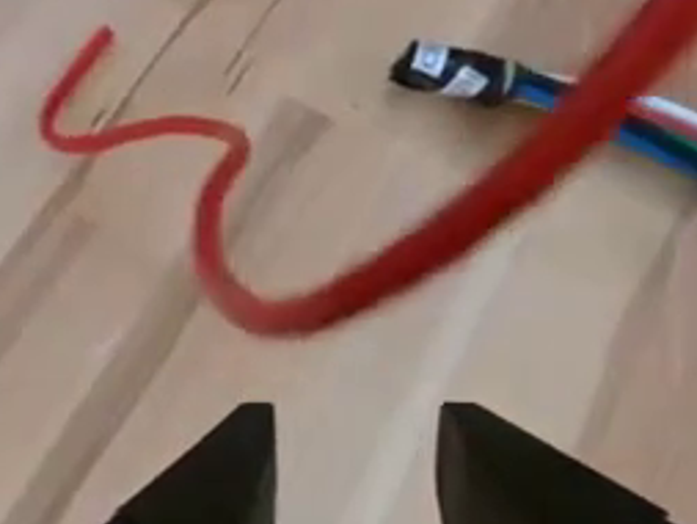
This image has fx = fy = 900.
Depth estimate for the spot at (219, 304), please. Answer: roughly 0.258 m
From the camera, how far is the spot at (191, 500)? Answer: roughly 0.075 m
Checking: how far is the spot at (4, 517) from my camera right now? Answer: roughly 0.224 m
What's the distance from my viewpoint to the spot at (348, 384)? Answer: roughly 0.252 m
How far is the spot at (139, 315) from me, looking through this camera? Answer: roughly 0.253 m
